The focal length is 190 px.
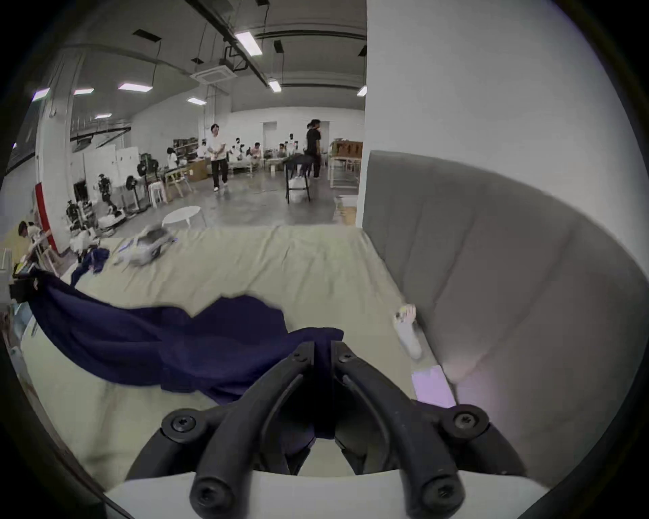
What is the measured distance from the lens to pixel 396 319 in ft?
1.35

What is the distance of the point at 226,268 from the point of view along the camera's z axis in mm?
587

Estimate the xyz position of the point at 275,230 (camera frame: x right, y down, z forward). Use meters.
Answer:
(-0.224, -0.135, 0.855)

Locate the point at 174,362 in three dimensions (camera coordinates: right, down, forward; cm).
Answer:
(-26.2, 17.8, 23.8)

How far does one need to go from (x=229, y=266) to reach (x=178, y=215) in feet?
3.30

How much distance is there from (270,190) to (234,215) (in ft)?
4.89

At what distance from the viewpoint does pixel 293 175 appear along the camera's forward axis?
2.85m

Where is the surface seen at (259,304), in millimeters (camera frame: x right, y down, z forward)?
(-161, 109, 452)

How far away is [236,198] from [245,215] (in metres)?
1.14

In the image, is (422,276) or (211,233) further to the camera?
(211,233)

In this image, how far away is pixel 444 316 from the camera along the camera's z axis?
0.32 metres

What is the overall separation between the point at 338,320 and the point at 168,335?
381 millimetres

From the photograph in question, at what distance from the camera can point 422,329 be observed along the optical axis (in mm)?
390

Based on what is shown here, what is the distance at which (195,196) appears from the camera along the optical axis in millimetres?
3525

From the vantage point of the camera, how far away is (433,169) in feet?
1.10

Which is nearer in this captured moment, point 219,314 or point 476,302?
point 476,302

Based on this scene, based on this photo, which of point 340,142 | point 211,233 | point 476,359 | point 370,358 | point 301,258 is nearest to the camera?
point 476,359

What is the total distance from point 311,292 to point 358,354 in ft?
0.70

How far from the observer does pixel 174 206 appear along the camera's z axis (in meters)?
3.00

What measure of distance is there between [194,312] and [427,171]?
65.5cm

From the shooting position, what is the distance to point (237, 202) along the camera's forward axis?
9.821 ft

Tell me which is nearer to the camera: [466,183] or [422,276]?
[466,183]

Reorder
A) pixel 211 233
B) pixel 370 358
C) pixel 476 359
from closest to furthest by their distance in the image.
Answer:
1. pixel 476 359
2. pixel 370 358
3. pixel 211 233
